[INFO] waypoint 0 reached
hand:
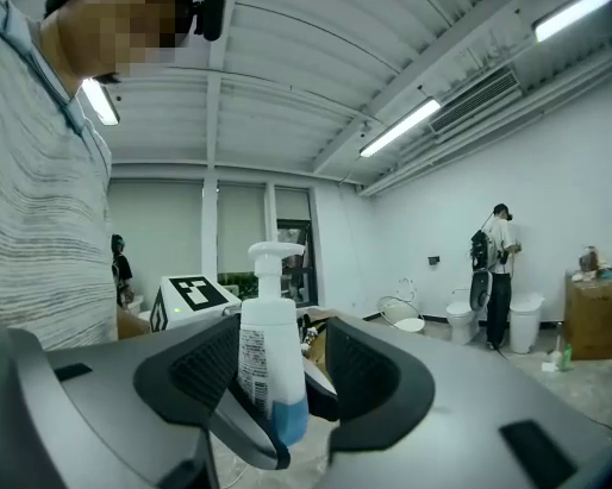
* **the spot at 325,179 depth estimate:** 3.32 metres
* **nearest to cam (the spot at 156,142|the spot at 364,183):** the spot at 156,142
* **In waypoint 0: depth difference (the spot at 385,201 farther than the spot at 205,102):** 2.21 metres
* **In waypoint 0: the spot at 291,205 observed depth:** 3.14 metres
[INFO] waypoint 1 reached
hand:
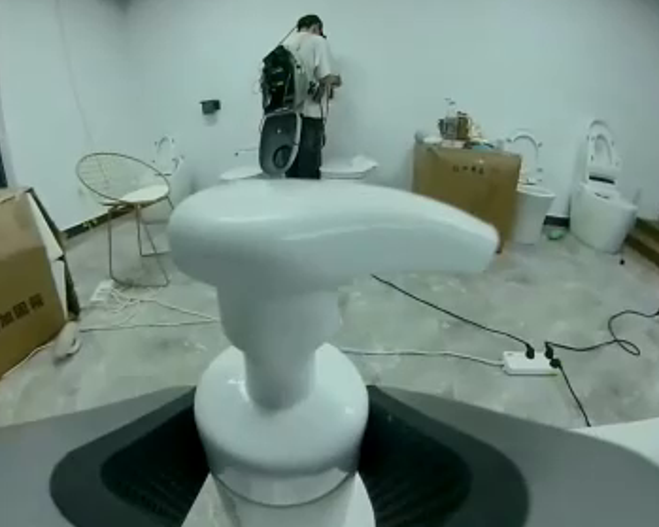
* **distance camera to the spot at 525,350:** 1.01 metres
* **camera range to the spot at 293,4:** 1.90 metres
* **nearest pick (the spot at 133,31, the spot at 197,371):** the spot at 197,371
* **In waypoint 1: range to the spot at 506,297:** 1.36 metres
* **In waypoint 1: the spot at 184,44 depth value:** 2.13 metres
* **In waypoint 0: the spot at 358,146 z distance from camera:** 2.53 metres
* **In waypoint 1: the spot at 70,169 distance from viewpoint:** 1.90 metres
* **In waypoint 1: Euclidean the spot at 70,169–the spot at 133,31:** 1.72 metres
